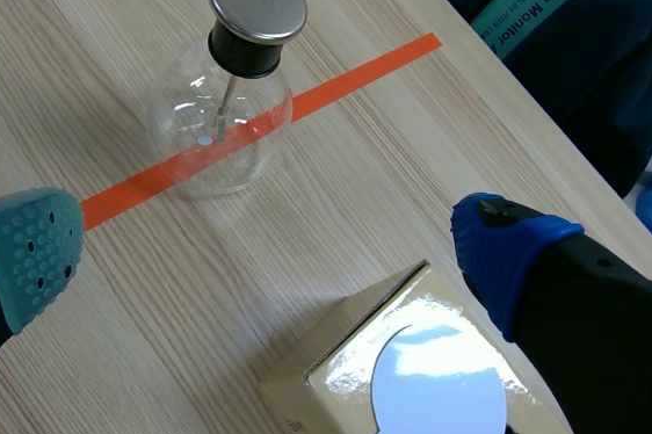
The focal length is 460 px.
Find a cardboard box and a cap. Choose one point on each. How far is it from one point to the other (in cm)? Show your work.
Cardboard box: pixel (318, 390), depth: about 20.6 cm
Cap: pixel (259, 5), depth: about 21.7 cm
Offset across the image: about 18.2 cm
Depth offset = 21.7 - 20.6 = 1.1 cm
Straight-line distance = sqrt(offset across the image^2 + depth offset^2) = sqrt(18.2^2 + 1.1^2) = 18.2 cm
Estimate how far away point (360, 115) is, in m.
0.414
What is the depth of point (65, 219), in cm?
10.0
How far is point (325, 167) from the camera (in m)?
0.379
